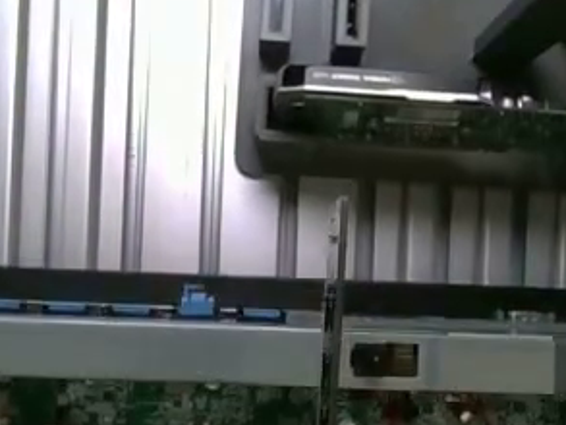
- Give the depth of point 474,16 relative to the camera.
- ~399 millimetres
- So how far away from us is point 497,29 in this picture?
- ~366 millimetres
- I want the one farther from the camera, point 203,340 or point 294,396.
- point 294,396
- Need depth of point 481,408 from the camera.
- ~369 millimetres
- How far off is point 10,325 from whoever took this picture?
- ~212 millimetres
- Camera-to-point 188,118 range?
- ~394 millimetres
